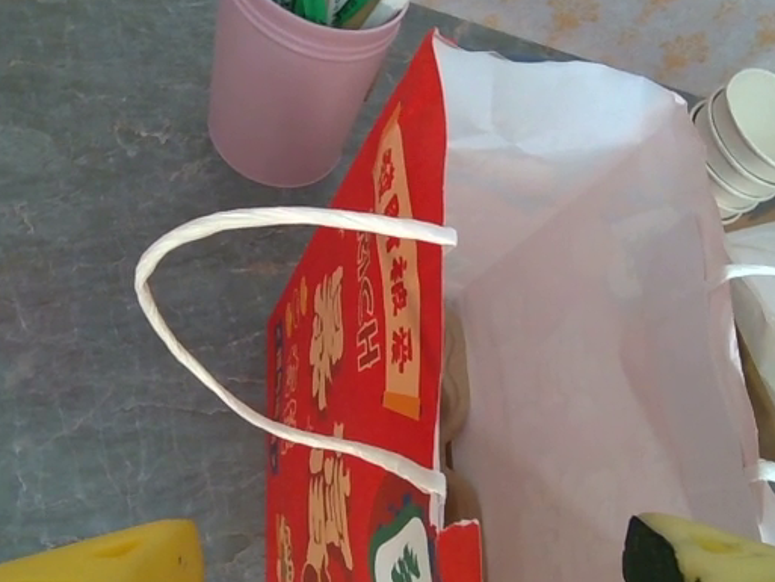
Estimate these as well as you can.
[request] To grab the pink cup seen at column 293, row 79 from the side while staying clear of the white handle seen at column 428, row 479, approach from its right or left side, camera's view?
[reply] Left.
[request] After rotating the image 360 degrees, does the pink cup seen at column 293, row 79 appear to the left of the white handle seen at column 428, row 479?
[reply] Yes.
